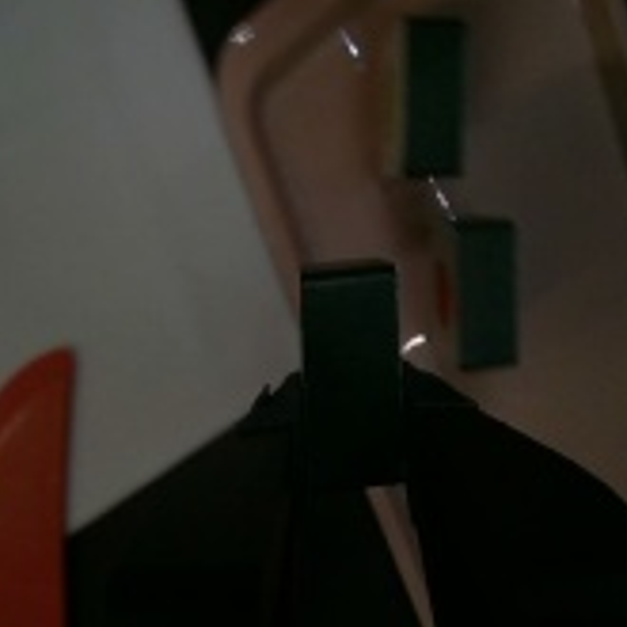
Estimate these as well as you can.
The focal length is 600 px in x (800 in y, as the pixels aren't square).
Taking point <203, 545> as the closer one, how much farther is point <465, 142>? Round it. Measured from the camera, point <465, 142> sits behind point <203, 545> by 5 in.
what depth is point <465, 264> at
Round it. Point <465, 264> lies at roughly 8 in from the camera.
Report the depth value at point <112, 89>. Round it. The distance from the camera to point <112, 89> is 8 in.
